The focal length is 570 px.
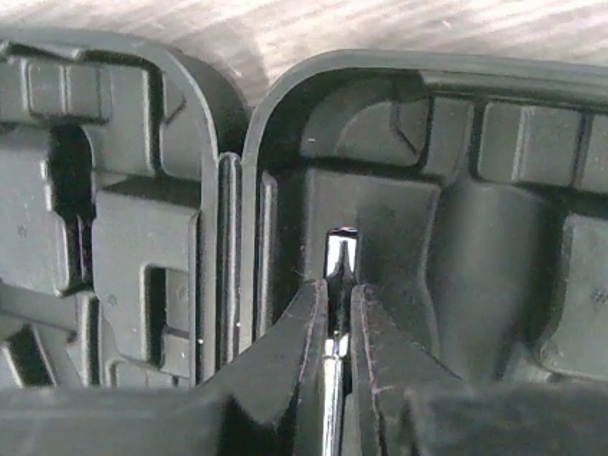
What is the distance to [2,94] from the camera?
17.7 centimetres

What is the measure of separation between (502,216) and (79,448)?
111 mm

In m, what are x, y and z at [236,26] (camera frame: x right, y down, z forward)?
(-0.019, -0.056, 0.160)

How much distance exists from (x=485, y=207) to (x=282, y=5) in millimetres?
77

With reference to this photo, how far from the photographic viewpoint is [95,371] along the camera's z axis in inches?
7.45

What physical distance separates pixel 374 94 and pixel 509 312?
0.062 metres

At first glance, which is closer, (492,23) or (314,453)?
(314,453)

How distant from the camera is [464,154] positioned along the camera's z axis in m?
0.132

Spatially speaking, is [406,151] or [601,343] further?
[406,151]

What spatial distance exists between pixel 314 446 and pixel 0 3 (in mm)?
178

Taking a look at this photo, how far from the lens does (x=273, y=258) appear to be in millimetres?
143

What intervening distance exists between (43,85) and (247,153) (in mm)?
73

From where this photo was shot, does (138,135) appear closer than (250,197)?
No

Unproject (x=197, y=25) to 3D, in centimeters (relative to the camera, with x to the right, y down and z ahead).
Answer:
(-3.0, -5.8, 16.4)

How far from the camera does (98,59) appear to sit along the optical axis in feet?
0.515

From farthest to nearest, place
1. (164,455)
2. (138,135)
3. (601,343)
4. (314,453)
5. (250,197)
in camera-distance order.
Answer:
1. (138,135)
2. (250,197)
3. (601,343)
4. (314,453)
5. (164,455)

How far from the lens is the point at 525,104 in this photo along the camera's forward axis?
12.1 centimetres

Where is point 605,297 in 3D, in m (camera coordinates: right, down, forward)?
(0.063, 0.014, 0.113)

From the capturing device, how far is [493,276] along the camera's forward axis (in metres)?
0.128

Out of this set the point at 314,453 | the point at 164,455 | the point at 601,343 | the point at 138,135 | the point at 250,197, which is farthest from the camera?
the point at 138,135

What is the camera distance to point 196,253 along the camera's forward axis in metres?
0.147

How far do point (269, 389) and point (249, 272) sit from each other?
0.209 feet

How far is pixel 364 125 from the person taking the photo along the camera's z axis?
5.68 inches
